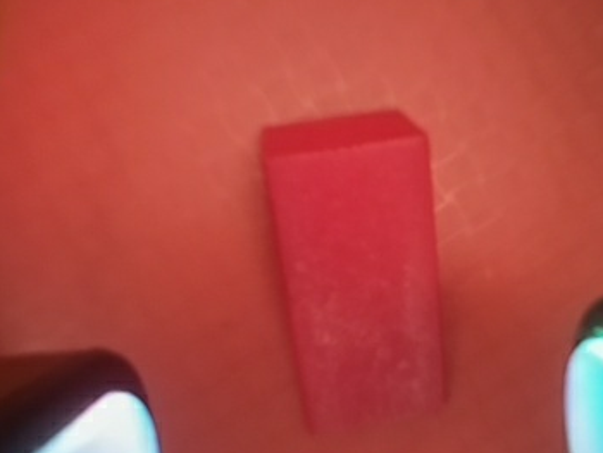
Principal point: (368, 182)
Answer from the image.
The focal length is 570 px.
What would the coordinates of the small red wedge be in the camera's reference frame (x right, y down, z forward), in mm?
(-3, 17, 110)
